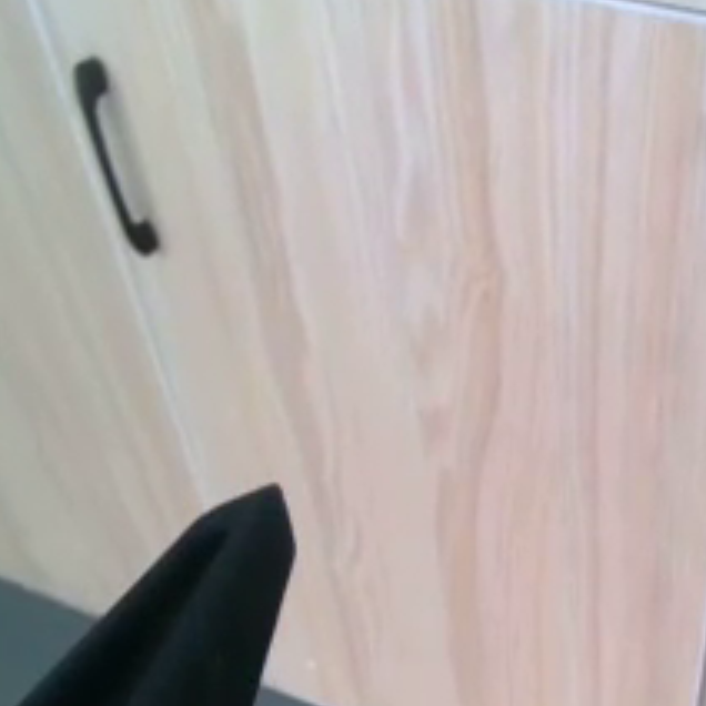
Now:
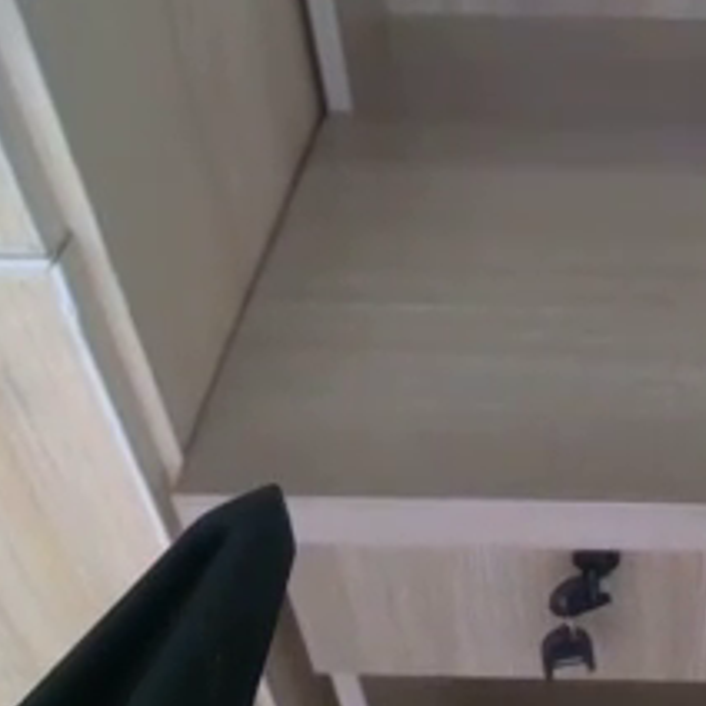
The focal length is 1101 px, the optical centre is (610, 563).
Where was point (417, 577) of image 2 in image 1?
out of view
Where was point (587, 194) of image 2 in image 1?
out of view
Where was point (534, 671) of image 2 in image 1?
out of view
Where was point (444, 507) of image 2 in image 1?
out of view
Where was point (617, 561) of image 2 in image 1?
out of view
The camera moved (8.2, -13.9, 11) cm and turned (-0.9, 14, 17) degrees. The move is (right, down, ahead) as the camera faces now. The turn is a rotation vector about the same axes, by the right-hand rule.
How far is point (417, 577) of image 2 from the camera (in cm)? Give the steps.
Match in image 1: out of view, so can't triangulate
Estimated depth: about 51.2 cm
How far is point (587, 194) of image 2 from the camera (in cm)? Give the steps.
Match in image 1: out of view, so can't triangulate
Estimated depth: about 60.8 cm
